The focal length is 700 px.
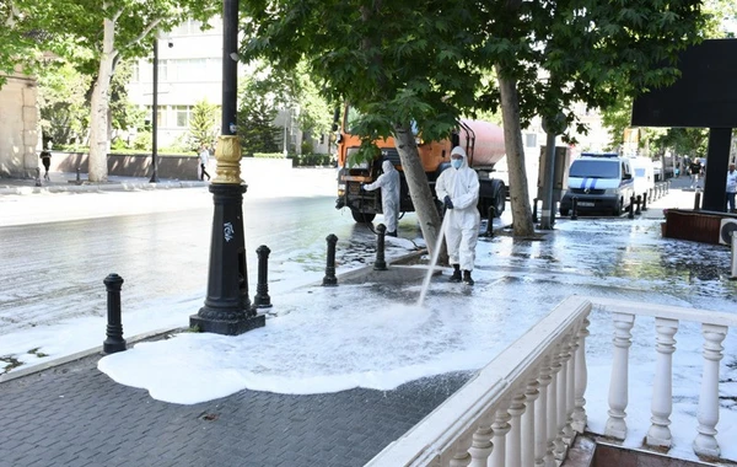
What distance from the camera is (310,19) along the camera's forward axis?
10438 mm

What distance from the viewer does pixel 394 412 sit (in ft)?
16.5

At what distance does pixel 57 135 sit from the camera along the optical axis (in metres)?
60.6

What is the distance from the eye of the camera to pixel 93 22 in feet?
93.5

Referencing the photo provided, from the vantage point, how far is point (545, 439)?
3.34 m

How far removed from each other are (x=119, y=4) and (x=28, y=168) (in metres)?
10.4

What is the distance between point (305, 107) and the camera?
56656 mm

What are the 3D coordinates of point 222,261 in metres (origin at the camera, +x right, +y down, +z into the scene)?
(-1.44, 0.27, 6.98)

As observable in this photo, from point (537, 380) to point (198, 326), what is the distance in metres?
4.76

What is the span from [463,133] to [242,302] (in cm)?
1377

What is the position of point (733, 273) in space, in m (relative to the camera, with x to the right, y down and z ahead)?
(5.96, 0.65, 11.49)

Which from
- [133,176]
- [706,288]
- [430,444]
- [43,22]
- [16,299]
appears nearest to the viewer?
[430,444]

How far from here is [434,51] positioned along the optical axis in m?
10.4

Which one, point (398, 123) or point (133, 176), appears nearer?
point (398, 123)

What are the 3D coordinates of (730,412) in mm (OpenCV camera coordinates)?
(2508, 1239, 4883)

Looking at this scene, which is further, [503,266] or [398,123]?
[503,266]

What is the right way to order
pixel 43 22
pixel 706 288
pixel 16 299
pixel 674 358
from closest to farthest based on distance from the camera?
pixel 674 358 → pixel 16 299 → pixel 706 288 → pixel 43 22

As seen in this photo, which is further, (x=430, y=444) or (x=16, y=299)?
(x=16, y=299)

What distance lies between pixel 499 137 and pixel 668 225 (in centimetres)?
688

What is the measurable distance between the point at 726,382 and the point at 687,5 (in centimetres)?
843

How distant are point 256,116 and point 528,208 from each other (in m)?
44.4

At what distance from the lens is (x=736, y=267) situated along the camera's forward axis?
11.5 meters

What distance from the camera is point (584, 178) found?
2452 cm
